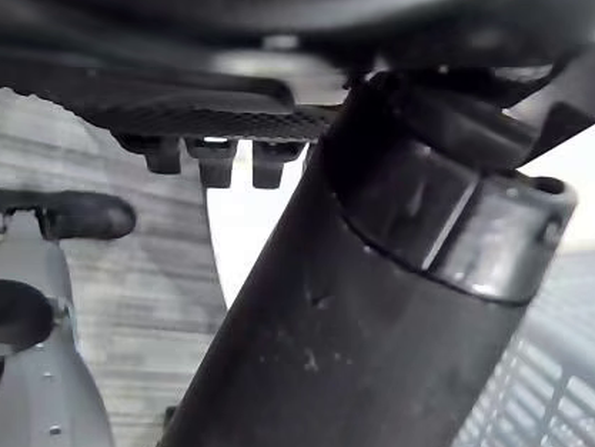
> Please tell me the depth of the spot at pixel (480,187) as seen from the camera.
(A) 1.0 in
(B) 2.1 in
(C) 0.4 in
(B) 2.1 in
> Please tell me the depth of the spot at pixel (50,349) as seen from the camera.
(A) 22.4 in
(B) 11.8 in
(B) 11.8 in
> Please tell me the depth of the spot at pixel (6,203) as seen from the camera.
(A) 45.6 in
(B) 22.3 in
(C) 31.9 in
(B) 22.3 in
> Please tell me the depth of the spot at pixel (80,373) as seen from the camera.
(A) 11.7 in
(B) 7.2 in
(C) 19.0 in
(A) 11.7 in
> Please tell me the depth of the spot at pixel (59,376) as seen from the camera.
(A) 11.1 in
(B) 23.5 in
(A) 11.1 in
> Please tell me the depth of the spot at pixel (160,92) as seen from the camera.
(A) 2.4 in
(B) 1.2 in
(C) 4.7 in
(A) 2.4 in
